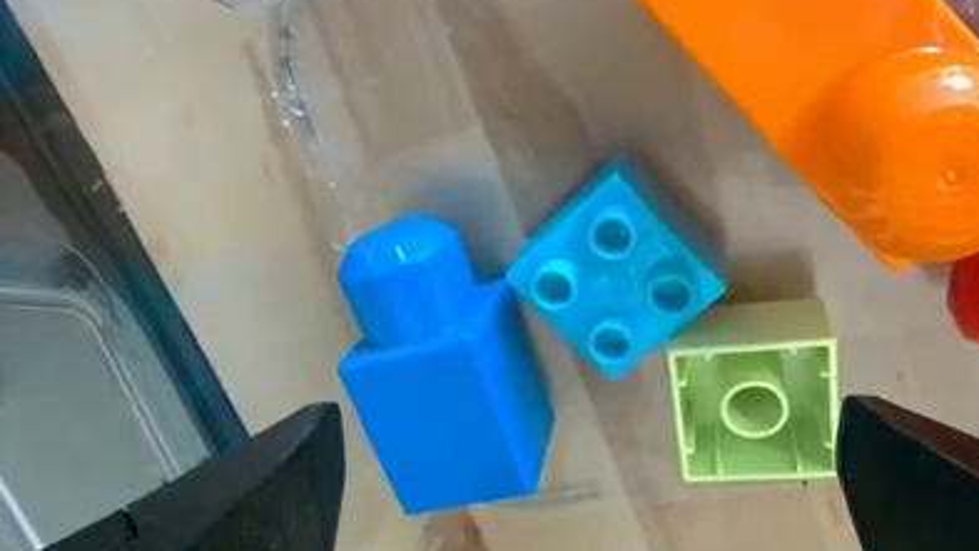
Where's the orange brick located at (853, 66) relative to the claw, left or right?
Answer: Right, judging by the image.
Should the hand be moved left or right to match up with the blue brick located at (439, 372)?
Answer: The blue brick located at (439, 372)? left.
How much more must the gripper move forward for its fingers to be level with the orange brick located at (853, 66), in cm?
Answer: 3 centimetres.
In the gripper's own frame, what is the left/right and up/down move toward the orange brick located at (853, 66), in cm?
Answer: Move 4 centimetres right and 5 centimetres up.
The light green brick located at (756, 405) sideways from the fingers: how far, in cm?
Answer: Approximately 4 centimetres right.
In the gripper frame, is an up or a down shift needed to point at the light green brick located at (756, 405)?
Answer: Move down.
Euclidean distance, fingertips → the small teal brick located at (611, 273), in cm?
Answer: Distance is 6 centimetres.
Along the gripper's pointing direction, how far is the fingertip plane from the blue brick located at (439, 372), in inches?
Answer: About 2 inches along the axis.
